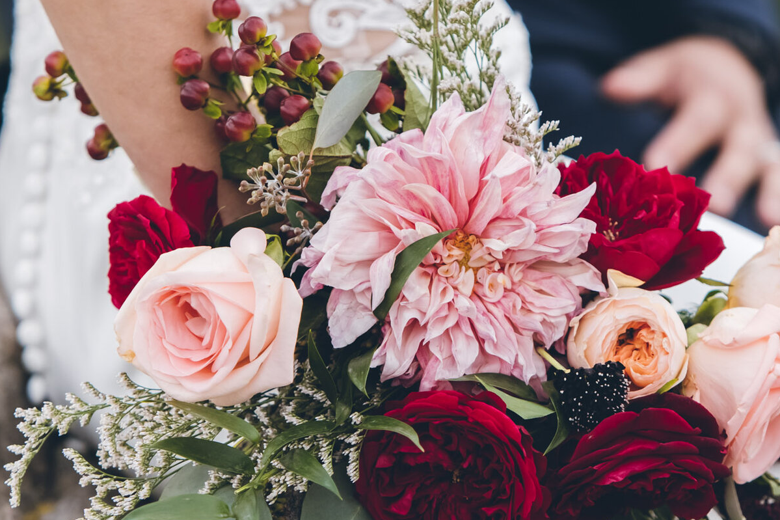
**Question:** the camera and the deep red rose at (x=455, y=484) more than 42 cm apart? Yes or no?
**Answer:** Yes

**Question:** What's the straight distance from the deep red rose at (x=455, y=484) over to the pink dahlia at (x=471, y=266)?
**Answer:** 9.2 cm

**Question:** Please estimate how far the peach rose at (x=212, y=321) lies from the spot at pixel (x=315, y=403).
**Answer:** 8.2 cm

